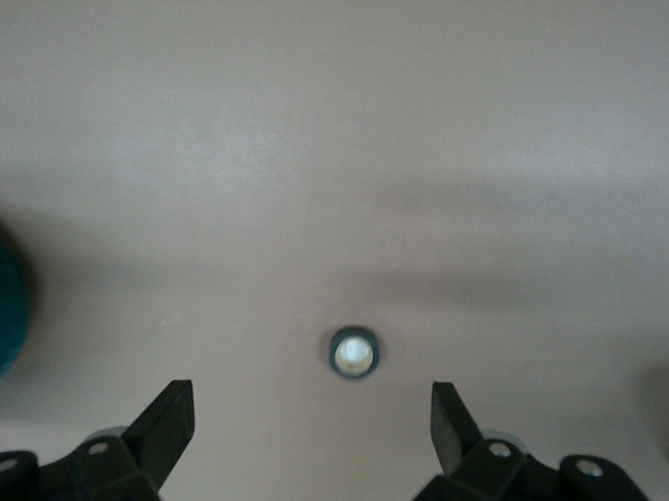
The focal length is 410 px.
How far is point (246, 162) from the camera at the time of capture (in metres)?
0.391

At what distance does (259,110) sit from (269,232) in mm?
117

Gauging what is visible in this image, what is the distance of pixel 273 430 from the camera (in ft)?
1.462

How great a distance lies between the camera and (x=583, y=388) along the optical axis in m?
0.427

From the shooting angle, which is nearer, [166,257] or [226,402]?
[166,257]

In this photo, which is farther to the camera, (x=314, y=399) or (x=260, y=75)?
(x=314, y=399)

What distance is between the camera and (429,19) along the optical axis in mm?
363

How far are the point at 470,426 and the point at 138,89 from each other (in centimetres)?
40.5

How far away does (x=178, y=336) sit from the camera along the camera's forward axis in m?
0.428

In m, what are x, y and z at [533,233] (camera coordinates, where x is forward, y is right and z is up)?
(0.397, 0.193, 0.021)

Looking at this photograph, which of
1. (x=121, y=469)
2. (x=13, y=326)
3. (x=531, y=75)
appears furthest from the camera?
(x=13, y=326)

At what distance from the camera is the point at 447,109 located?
377mm

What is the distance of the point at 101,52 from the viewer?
1.230ft

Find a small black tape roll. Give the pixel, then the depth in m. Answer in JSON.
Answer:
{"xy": [353, 352], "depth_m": 0.412}

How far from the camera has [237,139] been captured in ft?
1.270

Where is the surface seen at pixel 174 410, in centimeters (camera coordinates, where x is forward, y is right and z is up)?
(13.4, -5.4, -5.2)

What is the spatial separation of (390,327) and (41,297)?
1.207ft

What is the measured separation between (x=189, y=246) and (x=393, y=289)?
0.691 ft
